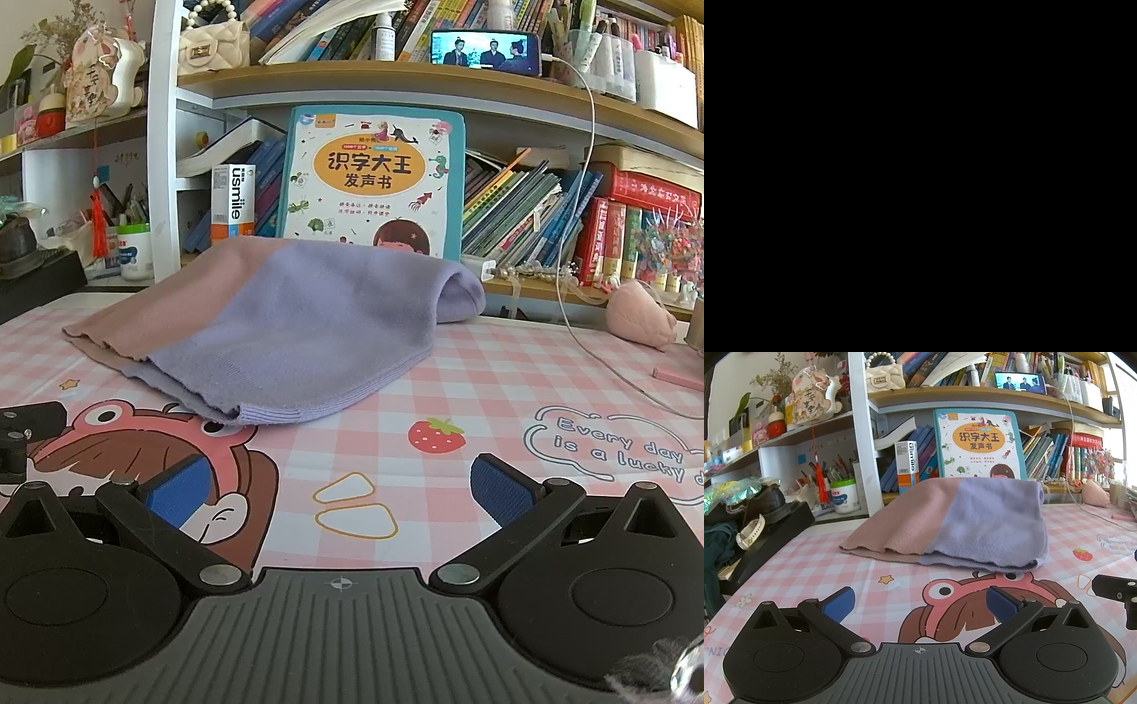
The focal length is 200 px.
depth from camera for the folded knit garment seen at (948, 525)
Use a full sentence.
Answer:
The depth at the folded knit garment seen at (948, 525) is 36.1 cm.
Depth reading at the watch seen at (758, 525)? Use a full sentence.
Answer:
The watch seen at (758, 525) appears at a camera distance of 36.3 cm.
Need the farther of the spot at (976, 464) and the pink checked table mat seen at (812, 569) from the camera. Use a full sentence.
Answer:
Given the spot at (976, 464) and the pink checked table mat seen at (812, 569), the farther one from the lens is the spot at (976, 464).
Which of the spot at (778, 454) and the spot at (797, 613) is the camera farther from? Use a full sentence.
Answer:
Of the spot at (778, 454) and the spot at (797, 613), the camera is farther from the spot at (778, 454).
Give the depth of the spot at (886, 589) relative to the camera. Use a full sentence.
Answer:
The spot at (886, 589) sits 24.1 cm from the camera.
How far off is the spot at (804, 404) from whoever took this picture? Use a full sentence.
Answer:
As far as I can tell, the spot at (804, 404) is 39.4 cm from the camera.
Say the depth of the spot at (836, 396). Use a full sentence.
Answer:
The spot at (836, 396) sits 42.3 cm from the camera.
